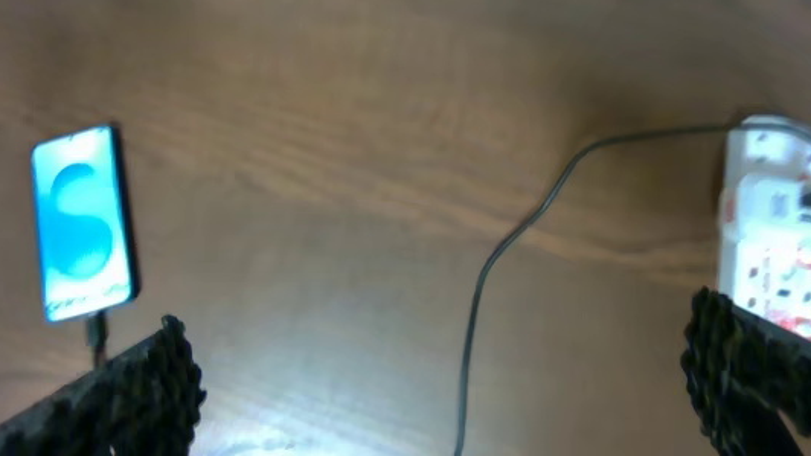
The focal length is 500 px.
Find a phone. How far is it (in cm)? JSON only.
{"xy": [89, 273], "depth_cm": 40.3}
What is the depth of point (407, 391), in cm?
38.1
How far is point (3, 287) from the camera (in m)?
0.413
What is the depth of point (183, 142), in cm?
43.6
